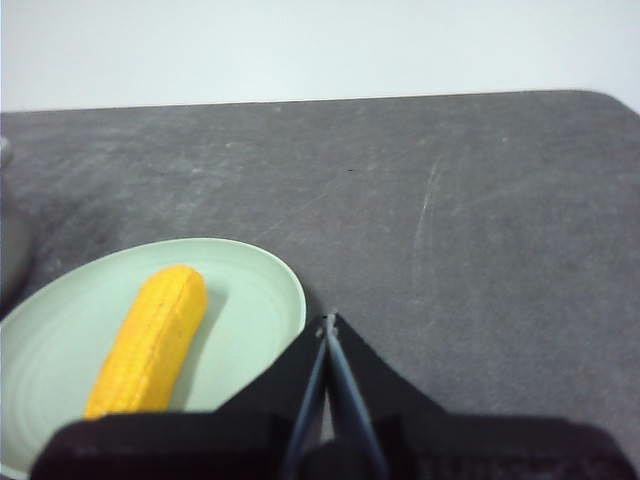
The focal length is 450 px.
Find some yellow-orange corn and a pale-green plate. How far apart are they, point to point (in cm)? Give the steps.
Yellow-orange corn: pixel (151, 341), depth: about 25.3 cm
Pale-green plate: pixel (255, 290), depth: about 33.5 cm
Difference across the image: about 4.9 cm
Depth difference = 33.5 - 25.3 = 8.2 cm
Straight-line distance = sqrt(difference across the image^2 + depth difference^2) = sqrt(4.9^2 + 8.2^2) = 9.6 cm
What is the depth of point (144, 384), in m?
0.233
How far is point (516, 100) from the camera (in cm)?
69.2
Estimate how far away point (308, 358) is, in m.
0.101
